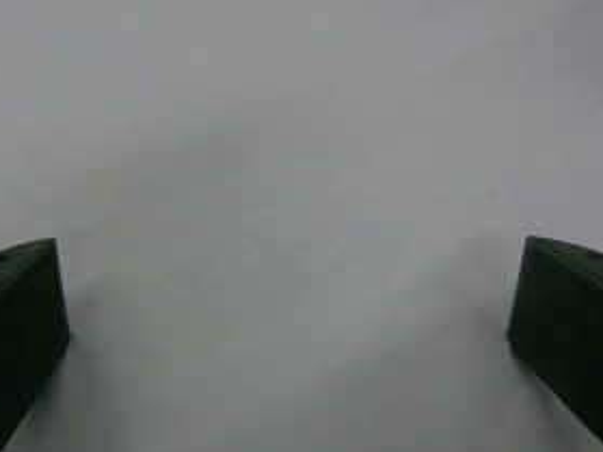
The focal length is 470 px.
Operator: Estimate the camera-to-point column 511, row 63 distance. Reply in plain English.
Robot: In camera coordinates, point column 511, row 63 has a depth of 14.1 cm.
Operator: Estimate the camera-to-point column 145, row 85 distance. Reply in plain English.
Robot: In camera coordinates, point column 145, row 85 has a depth of 12.4 cm.
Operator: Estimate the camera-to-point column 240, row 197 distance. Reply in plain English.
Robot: In camera coordinates, point column 240, row 197 has a depth of 11.1 cm.
